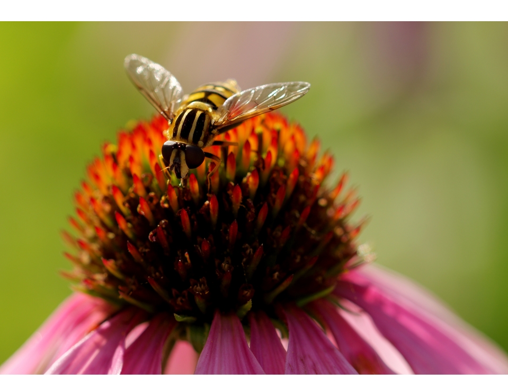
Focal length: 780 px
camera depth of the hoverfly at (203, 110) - 81mm.
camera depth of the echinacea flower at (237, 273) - 79mm.
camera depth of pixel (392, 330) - 90mm.
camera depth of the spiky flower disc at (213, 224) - 79mm.
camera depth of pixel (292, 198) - 86mm.
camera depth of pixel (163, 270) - 80mm.
